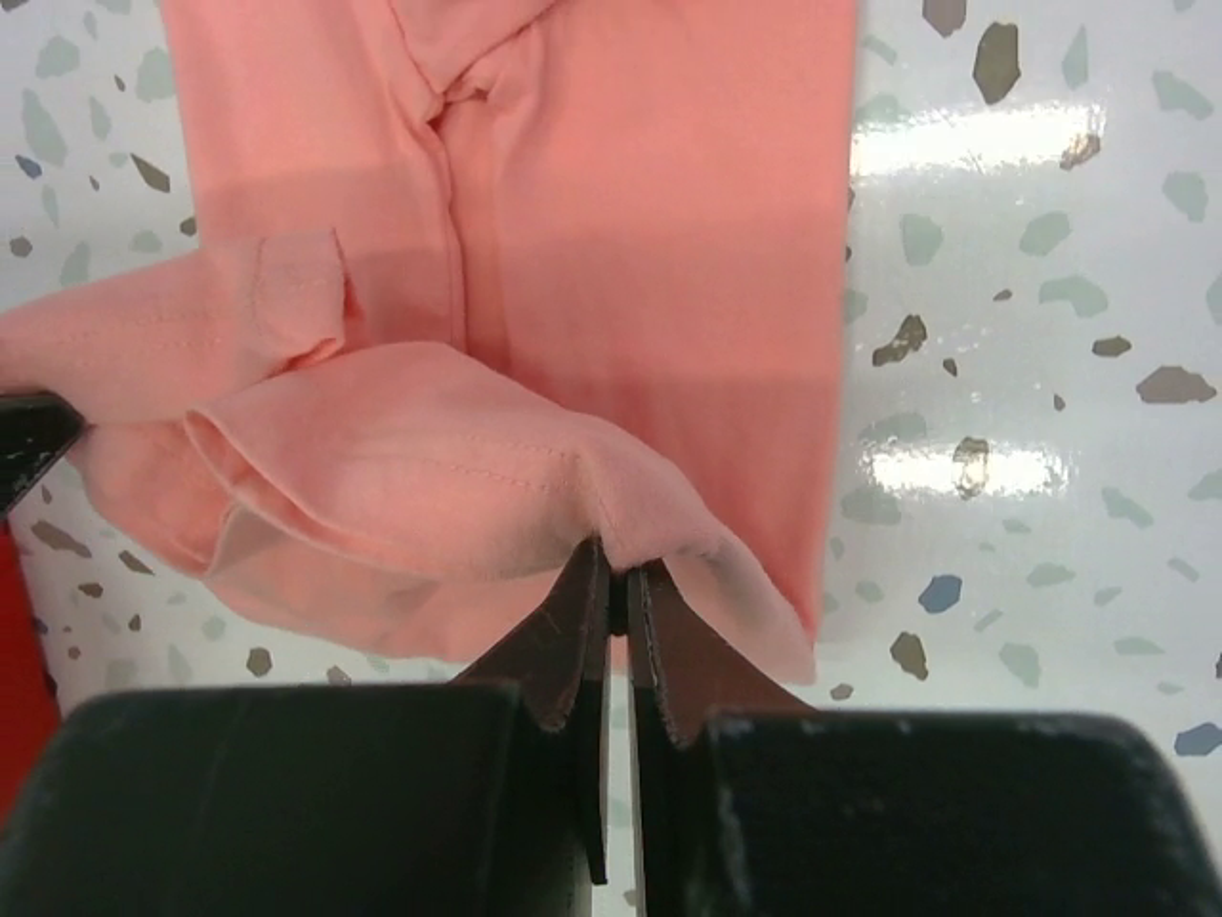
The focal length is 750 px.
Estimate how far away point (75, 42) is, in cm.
26.4
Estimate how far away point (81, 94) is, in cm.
26.9
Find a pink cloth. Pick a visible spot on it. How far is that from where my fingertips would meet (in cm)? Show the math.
Where the fingertips would meet: pixel (619, 560), depth ≈ 14.9 cm
Pink cloth: pixel (566, 335), depth ≈ 25.3 cm
Ahead = object depth − fingertip depth = 25.3 − 14.9 = 10.4 cm
Right of the fingertips ≈ -1.9 cm
Down from the fingertips ≈ -6.3 cm
Total distance = √(ahead² + right² + down²) = √(10.4² + (-1.9)² + (-6.3)²) = 12.3 cm
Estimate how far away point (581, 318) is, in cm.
25.1
